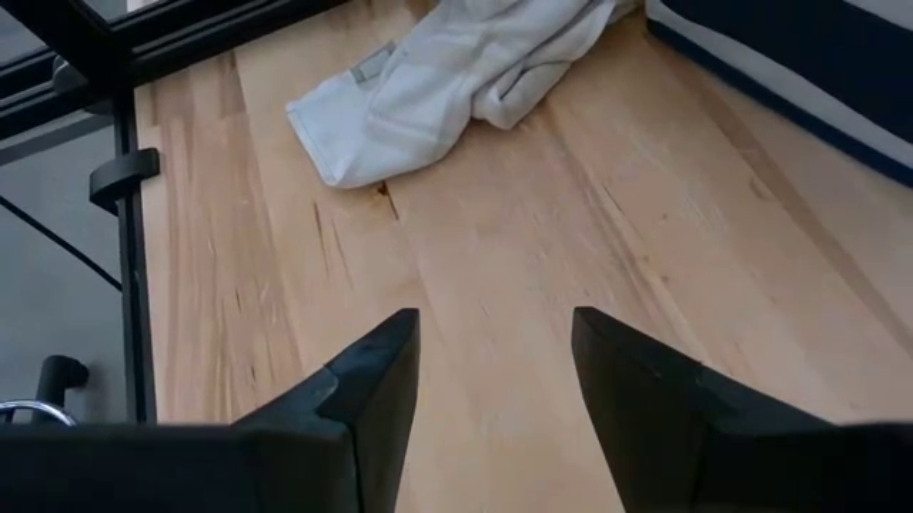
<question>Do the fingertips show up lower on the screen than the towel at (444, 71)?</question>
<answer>yes</answer>
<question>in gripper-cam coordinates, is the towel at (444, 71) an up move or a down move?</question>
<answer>up</answer>
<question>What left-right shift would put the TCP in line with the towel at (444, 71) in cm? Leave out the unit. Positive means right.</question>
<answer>-1.8</answer>
